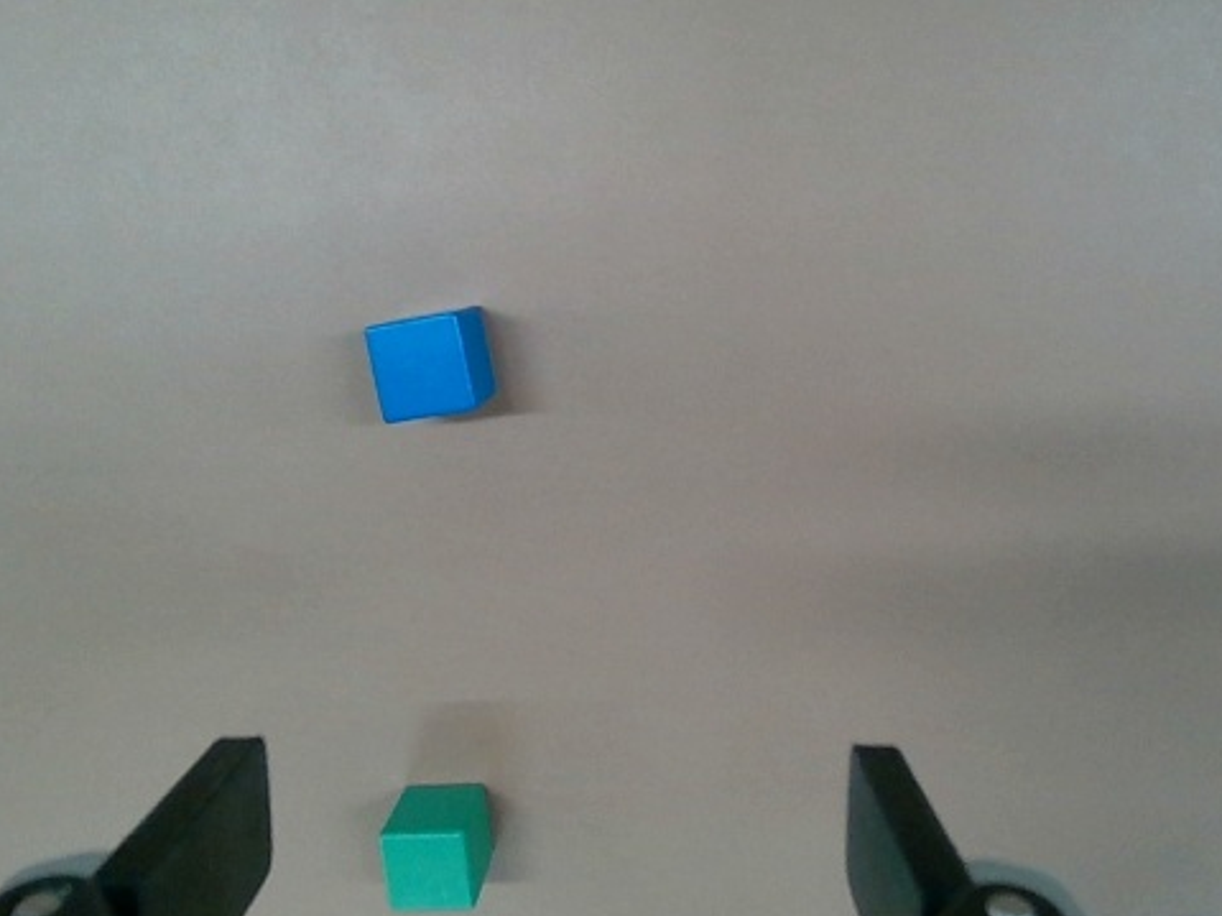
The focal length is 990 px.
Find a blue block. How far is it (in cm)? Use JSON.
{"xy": [432, 361], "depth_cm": 49.4}
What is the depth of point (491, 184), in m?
0.522
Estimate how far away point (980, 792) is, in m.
0.567
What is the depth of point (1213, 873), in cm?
56.6
